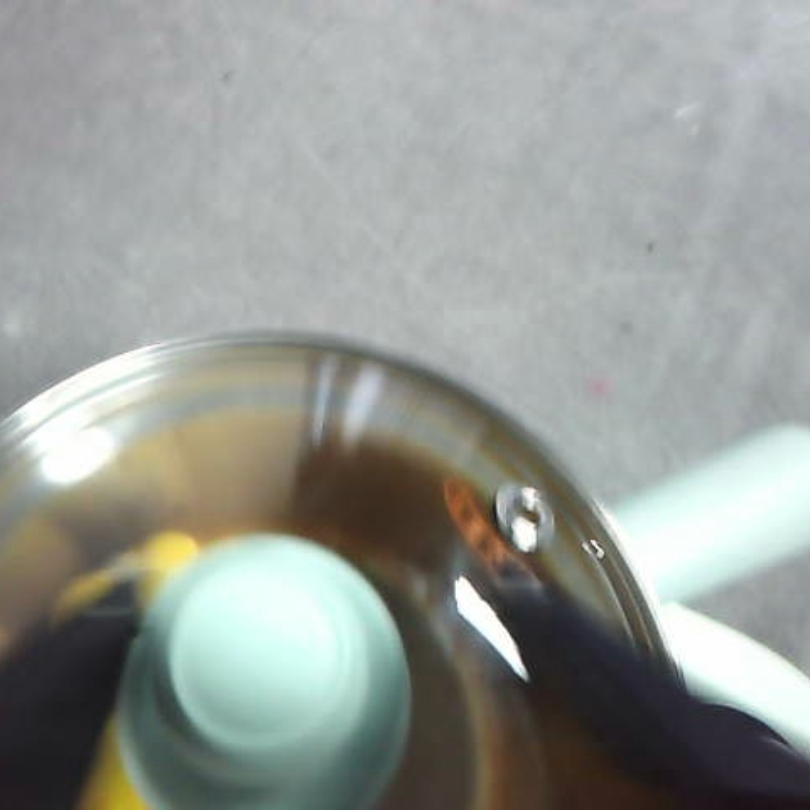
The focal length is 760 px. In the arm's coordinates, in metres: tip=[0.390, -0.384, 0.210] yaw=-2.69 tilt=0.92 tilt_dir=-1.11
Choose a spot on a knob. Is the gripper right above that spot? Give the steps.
Knob: at (267, 667)
Spot straight below the gripper: (327, 590)
Error right in the image ≈ -0.008 m
Error up in the image ≈ -0.015 m
Image right, in the arm's axes = (cos(yaw), sin(yaw)) = (cos(-2.69), sin(-2.69)) = (-0.900, -0.436)
Image up, in the arm's axes = (-sin(yaw), cos(yaw)) = (0.436, -0.900)
Move = error right * image right + error up * image up = -0.008 * (-0.900, -0.436) + (-0.015) * (0.436, -0.900) = (0.001, 0.017) m
Goal = tip + move = (0.390, -0.384) + (0.001, 0.017) = (0.391, -0.367) m
Length of the move = sqrt(0.001^2 + 0.017^2) = 0.017 m
Lined up (within 0.02 m)? 0.017 < 0.02, so yes
